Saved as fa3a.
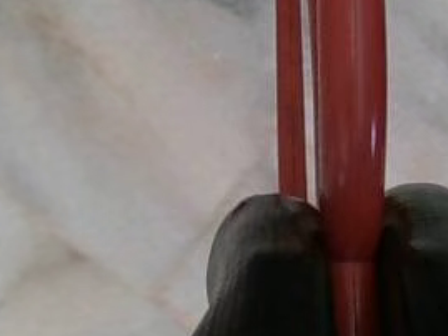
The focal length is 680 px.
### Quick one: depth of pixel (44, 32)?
About 64.1 centimeters from the camera.

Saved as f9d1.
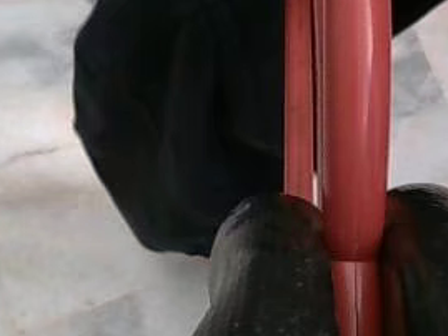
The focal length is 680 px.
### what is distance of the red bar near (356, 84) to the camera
8.5 centimeters from the camera.

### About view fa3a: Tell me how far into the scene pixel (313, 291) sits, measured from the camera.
The camera is 6.6 centimeters from pixel (313, 291).

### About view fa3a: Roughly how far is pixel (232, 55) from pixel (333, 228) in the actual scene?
54.9 centimeters or so.

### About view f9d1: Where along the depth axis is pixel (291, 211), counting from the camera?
8.2 centimeters from the camera.

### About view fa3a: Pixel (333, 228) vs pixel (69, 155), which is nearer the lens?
Pixel (333, 228) is in front.

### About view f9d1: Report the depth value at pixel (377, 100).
8.5 centimeters or so.

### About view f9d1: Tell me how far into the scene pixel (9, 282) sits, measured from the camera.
76.2 centimeters.

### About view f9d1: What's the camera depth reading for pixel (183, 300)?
Its depth is about 76.2 centimeters.

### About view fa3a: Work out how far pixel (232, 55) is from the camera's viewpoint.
It's 61.6 centimeters away.

